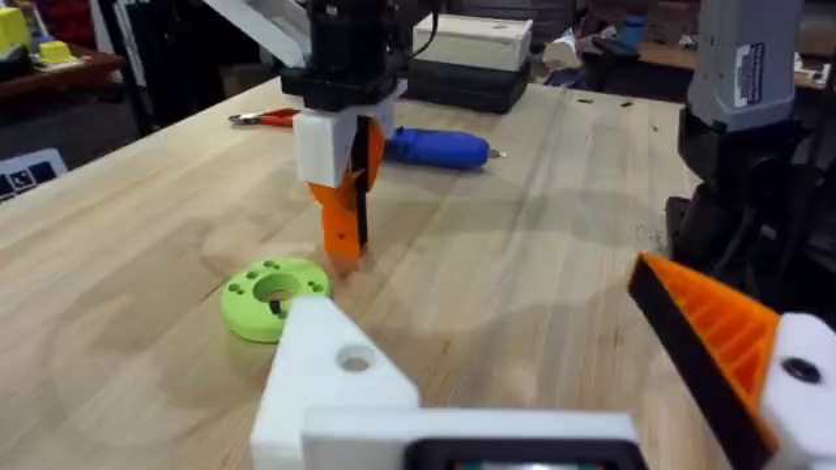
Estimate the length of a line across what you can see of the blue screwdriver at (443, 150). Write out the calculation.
True size ≈ 4.4 cm
Opposite edges: (442, 166), (445, 131)
Size in the image = √((445 - 442)² + (166 - 131)²) = 35 px
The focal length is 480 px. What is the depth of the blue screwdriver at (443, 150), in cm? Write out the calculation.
Distance from the camera = focal length · true size / size in the image = 480 · 4.4 / 35 = 60.3 cm
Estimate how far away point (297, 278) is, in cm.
40.6
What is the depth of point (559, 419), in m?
0.104
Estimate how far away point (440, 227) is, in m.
0.511
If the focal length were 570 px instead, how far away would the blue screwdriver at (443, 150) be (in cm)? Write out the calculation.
Distance from the camera = focal length · true size / size in the image = 570 · 4.4 / 35 = 71.7 cm
